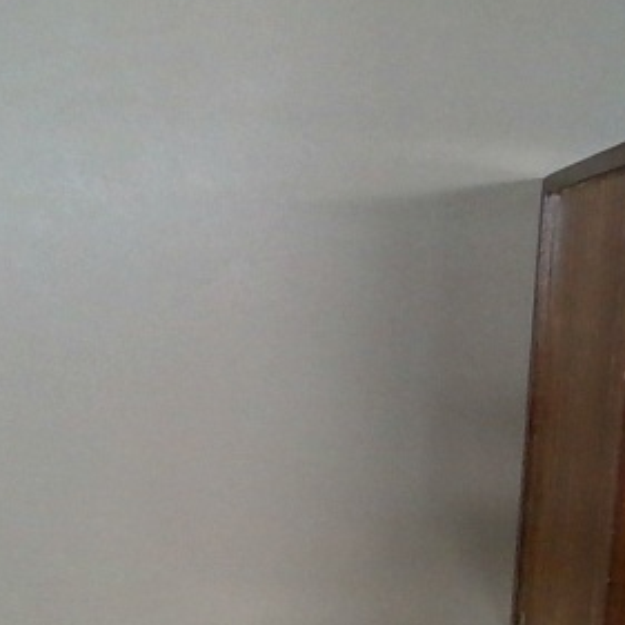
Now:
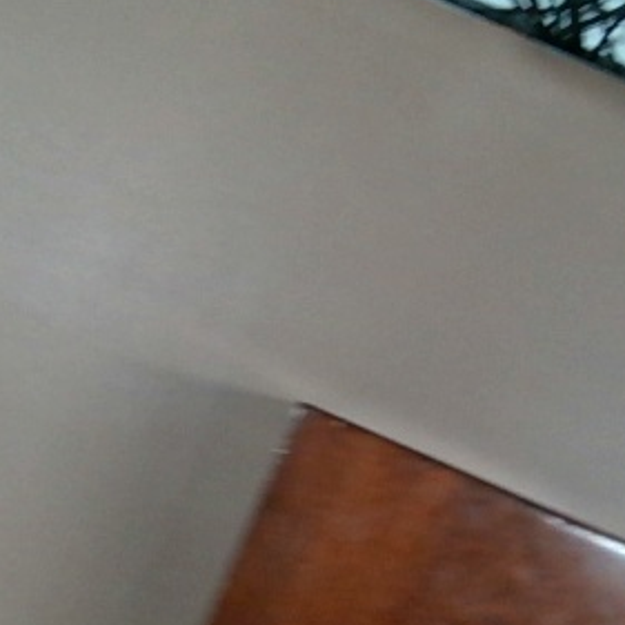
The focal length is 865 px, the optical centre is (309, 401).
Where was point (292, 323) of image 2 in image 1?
[491, 96]
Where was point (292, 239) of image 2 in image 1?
[457, 0]
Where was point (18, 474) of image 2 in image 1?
[261, 372]
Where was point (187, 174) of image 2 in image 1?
out of view
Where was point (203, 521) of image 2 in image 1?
[473, 345]
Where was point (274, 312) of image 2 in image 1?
[467, 91]
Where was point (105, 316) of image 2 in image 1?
[286, 169]
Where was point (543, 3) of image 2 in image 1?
out of view
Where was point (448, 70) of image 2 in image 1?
out of view
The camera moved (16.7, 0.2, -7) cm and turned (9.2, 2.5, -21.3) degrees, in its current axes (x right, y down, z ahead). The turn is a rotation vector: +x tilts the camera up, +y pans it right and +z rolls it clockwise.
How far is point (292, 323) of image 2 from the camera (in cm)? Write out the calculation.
Match in image 1: (491, 96)
Lens distortion: small
With the camera's turn undone = (491, 96) rotated by (-9.2, -2.5, 21.3) degrees = (516, 319)
Shift in x = 516 - 292 = 224 px
Pixels from centre = 516 - 309 = 207 px
Depth = (focal length * move right - pixels from centre * move ahead) / shift = (865 * 16.7 - 207 * (-7)) / 224 = (14445.5 - (-1449)) / 224 = 15894.5 / 224 = 71.0 cm
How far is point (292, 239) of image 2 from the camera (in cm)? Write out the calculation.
Match in image 1: (457, 0)
Lens distortion: small
With the camera's turn undone = (457, 0) rotated by (-9.2, -2.5, 21.3) degrees = (515, 226)
Shift in x = 515 - 292 = 223 px
Pixels from centre = 515 - 309 = 206 px
Depth = (focal length * move right - pixels from centre * move ahead) / shift = (865 * 16.7 - 206 * (-7)) / 223 = (14445.5 - (-1442)) / 223 = 15887.5 / 223 = 71.2 cm
